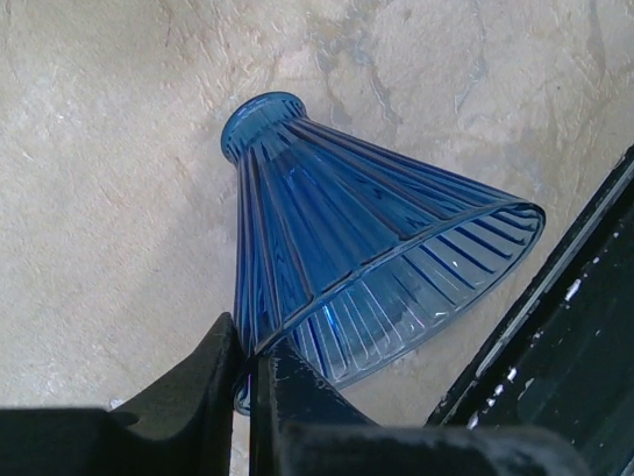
From the lens, the surface at [98, 76] is about 6.9 in away.
Between the surface at [266, 151] and the surface at [339, 276], the distance is 2.2 in.
The estimated distance from the surface at [377, 76] to the surface at [149, 23] is 3.5 in.
